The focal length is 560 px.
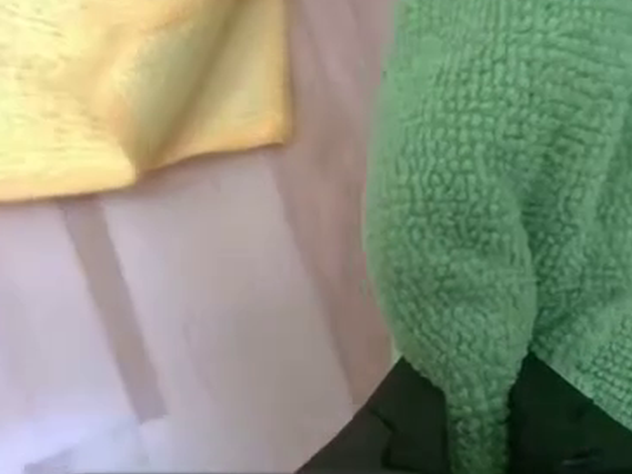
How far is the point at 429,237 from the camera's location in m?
0.085

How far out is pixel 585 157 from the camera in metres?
0.090

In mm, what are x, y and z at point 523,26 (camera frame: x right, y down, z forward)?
(32, -33, 85)

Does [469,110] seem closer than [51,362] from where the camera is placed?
Yes

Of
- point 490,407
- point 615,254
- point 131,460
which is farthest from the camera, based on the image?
point 131,460

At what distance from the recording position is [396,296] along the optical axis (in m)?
0.088

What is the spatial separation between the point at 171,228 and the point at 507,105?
0.270 ft

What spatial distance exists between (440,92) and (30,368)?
0.117 meters

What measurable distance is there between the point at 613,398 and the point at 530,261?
3.4cm

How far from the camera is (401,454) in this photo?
6.0 centimetres

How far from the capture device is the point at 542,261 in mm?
94

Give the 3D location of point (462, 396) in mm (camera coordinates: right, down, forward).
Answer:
(21, 23, 77)

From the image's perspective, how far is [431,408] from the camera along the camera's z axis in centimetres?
7.2

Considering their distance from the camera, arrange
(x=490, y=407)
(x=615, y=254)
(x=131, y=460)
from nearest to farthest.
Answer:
(x=490, y=407), (x=615, y=254), (x=131, y=460)

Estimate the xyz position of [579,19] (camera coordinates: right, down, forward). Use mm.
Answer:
(41, -34, 85)

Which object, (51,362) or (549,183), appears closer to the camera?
(549,183)

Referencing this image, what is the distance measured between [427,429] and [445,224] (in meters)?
0.033

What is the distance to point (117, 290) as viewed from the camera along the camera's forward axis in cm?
13.8

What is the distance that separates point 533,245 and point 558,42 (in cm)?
3.3

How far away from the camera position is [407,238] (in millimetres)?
86

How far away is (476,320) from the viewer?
0.083m

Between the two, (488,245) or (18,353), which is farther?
(18,353)

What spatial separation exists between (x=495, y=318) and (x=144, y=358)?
3.34 inches
